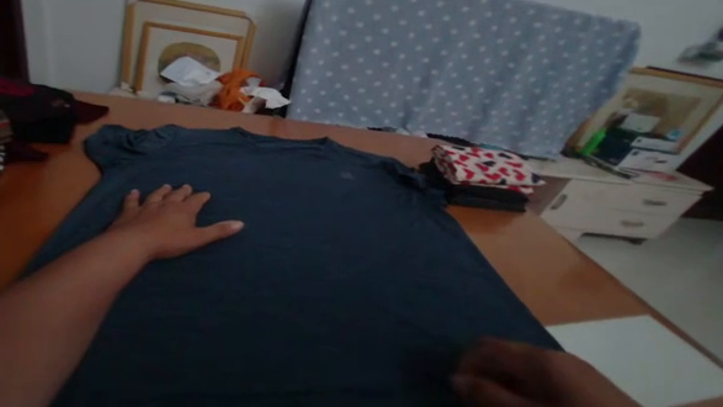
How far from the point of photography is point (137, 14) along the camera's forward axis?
3.965ft

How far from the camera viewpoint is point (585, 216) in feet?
7.047

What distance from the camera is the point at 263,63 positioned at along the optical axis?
139.5 centimetres

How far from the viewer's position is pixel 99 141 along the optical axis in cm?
58.8

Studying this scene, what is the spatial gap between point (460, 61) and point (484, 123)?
37.1 centimetres

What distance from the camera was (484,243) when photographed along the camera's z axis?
0.697 meters

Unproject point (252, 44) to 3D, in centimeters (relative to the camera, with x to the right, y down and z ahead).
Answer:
(-42.7, -83.9, 139.9)

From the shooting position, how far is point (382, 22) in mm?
1281

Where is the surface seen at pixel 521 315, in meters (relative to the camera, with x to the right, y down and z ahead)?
(0.166, 0.155, 0.517)

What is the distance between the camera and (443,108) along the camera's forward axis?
1.668 m

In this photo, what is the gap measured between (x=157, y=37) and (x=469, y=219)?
54.81 inches

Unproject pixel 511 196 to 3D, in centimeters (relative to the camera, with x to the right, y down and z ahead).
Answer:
(25.4, -2.4, 76.7)

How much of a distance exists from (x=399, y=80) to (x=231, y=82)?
64.2 cm

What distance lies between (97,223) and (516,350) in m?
0.429

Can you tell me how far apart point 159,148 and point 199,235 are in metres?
0.293

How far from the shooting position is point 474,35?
4.651ft

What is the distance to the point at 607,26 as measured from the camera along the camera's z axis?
5.056ft
